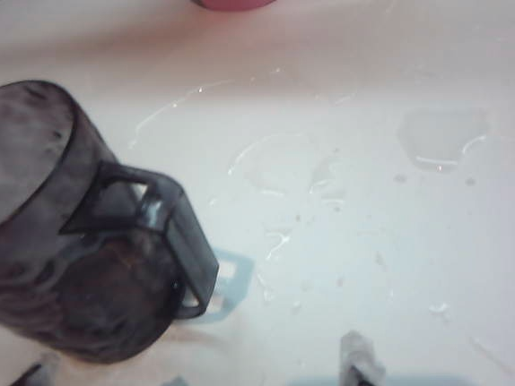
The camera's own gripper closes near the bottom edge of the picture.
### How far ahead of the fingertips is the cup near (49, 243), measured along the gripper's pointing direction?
0.037 meters

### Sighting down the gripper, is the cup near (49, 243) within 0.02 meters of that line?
No

